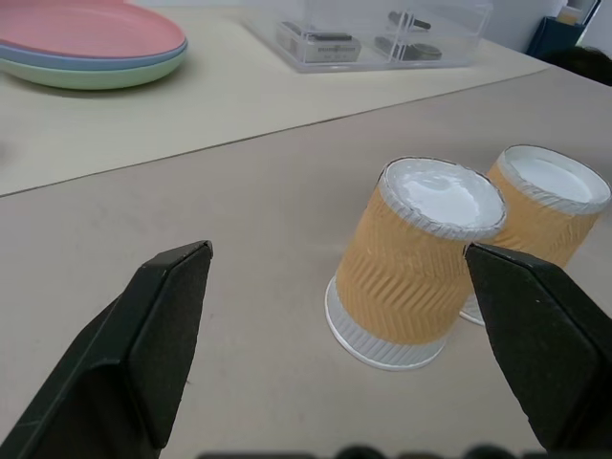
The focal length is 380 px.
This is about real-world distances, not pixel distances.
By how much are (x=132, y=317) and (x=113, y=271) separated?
15.9 cm

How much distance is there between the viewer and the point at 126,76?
0.329 metres

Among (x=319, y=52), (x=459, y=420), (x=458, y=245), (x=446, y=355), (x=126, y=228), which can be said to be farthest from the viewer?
(x=319, y=52)

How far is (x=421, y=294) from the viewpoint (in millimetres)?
158

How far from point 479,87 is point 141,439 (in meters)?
0.607

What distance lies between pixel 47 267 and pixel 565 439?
0.228m

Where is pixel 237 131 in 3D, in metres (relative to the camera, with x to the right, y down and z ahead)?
(-0.062, -0.090, 0.336)

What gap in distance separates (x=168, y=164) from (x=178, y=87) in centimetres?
14.5

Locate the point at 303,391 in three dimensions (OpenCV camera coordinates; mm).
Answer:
(-2, 73, 172)

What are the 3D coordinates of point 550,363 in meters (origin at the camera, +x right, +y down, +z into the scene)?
(0.045, 0.024, 0.069)

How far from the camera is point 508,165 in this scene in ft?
0.609

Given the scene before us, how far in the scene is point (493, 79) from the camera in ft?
1.921

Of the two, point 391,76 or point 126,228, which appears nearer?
point 126,228

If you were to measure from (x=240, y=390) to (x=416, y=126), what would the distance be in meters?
0.333

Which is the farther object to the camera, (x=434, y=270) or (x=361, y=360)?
(x=361, y=360)

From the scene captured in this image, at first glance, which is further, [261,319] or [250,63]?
[250,63]

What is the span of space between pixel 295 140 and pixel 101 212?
0.173m

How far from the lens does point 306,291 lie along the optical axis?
216 millimetres

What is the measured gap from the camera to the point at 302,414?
0.538ft

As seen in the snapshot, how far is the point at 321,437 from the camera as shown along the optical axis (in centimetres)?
15.8

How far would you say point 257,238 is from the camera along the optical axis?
0.787 feet

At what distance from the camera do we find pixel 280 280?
0.718ft

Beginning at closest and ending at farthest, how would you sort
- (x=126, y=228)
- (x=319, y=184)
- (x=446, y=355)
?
(x=446, y=355) → (x=126, y=228) → (x=319, y=184)
